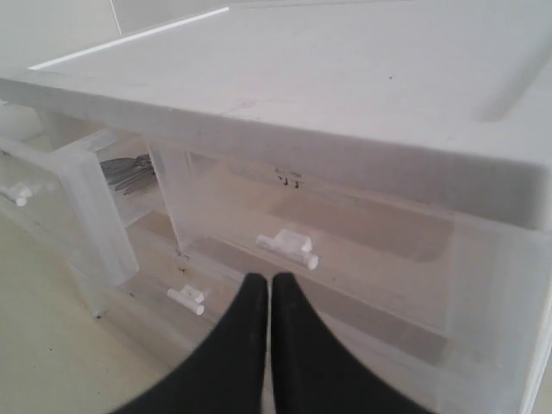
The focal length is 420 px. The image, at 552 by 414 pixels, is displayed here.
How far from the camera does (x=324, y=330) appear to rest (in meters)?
0.087

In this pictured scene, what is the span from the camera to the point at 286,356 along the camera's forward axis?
7.8 centimetres

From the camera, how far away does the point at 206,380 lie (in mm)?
67

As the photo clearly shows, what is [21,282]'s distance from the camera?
1.495ft

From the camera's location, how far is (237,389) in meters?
0.065

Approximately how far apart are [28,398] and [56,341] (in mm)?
55

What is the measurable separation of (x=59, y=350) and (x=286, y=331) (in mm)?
351

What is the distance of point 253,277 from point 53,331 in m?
0.352

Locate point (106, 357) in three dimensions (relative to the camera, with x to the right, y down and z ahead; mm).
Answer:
(-137, 137, 350)

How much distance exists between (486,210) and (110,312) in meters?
0.367

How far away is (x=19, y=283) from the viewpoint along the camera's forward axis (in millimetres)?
455

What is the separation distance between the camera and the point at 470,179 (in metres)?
0.111

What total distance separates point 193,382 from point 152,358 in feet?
1.004

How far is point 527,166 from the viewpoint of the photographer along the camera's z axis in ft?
0.330

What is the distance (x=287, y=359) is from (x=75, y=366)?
13.20 inches

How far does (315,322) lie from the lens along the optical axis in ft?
0.293

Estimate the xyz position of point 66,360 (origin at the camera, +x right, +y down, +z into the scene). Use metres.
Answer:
(-0.172, 0.141, 0.354)

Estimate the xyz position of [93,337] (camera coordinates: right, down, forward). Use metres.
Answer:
(-0.157, 0.128, 0.371)
